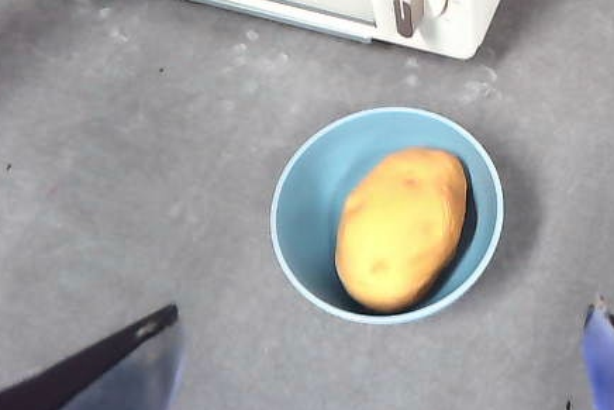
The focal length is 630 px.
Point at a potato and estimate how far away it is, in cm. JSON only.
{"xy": [400, 226], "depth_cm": 31.9}
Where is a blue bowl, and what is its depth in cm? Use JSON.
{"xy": [292, 231], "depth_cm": 34.3}
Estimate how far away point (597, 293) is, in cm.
34.7
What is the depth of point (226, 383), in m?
0.36
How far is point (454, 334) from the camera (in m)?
0.35
